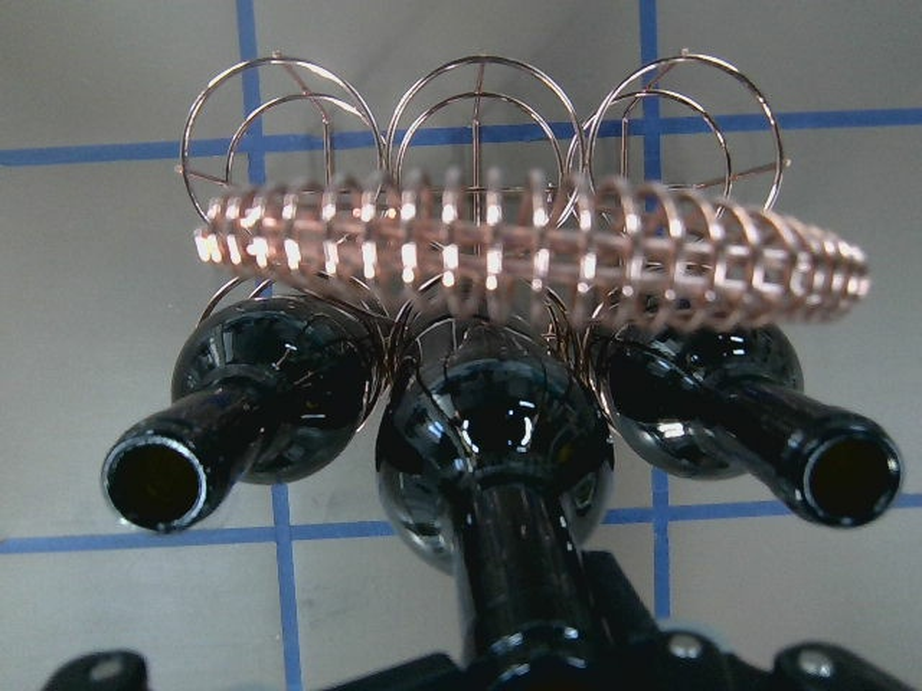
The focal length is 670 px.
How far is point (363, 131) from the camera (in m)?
0.394
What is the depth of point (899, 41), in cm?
39.3
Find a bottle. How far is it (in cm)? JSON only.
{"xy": [277, 373], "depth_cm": 22.0}
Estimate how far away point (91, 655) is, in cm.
11.0
